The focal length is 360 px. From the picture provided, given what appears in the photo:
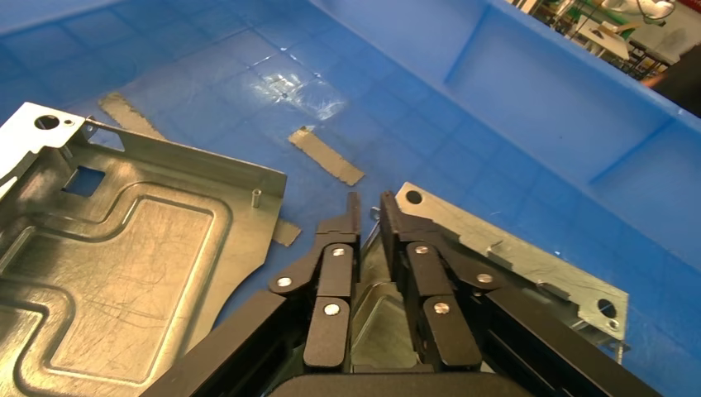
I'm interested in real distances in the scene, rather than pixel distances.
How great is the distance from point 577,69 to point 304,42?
0.166m

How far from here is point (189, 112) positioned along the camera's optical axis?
18.8 centimetres

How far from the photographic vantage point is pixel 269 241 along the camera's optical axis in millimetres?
164

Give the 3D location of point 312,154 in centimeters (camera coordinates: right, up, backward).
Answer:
(-2.2, 2.6, -19.5)

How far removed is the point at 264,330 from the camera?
0.083m

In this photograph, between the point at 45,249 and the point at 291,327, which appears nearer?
the point at 291,327

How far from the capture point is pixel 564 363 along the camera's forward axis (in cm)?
7.1

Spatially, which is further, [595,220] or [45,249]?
[595,220]

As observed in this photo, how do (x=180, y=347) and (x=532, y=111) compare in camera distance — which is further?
(x=532, y=111)

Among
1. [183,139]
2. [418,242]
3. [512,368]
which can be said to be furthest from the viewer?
[183,139]

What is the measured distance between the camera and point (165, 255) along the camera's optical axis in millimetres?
150

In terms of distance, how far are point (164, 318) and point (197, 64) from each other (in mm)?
144

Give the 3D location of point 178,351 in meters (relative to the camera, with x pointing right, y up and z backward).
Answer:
(-0.065, -0.055, -0.133)

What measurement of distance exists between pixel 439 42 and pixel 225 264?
0.187 m

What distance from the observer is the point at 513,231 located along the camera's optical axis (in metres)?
0.202

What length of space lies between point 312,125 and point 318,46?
0.236 ft

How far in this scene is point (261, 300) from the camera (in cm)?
9.0

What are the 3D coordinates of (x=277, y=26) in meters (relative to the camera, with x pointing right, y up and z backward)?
(-0.051, 0.120, -0.244)

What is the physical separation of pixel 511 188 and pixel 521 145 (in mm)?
39

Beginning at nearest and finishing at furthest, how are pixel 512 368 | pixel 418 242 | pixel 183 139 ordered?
pixel 512 368, pixel 418 242, pixel 183 139

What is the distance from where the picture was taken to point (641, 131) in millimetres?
194

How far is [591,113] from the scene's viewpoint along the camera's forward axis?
20.4 cm

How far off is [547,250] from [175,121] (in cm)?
21.1
